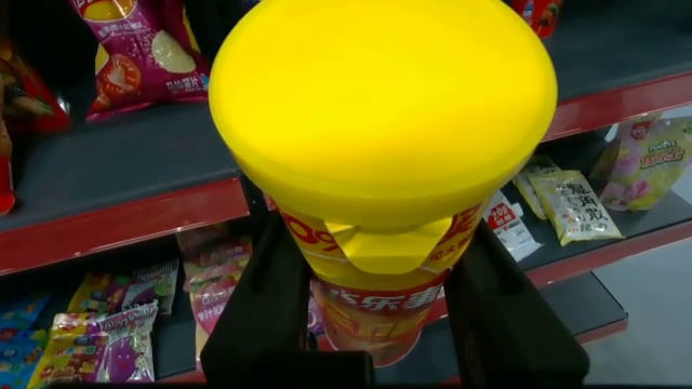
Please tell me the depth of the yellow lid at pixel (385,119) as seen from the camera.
Seen from the camera, the yellow lid at pixel (385,119) lies at a depth of 6 centimetres.
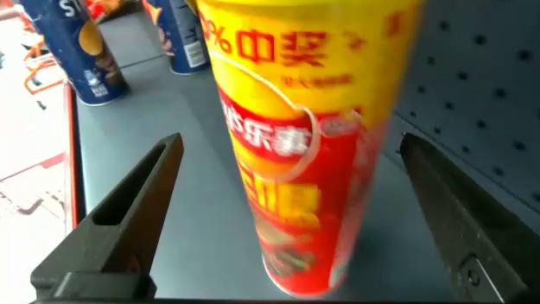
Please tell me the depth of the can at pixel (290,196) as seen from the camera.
Seen from the camera, the can at pixel (290,196) lies at a depth of 11 centimetres.
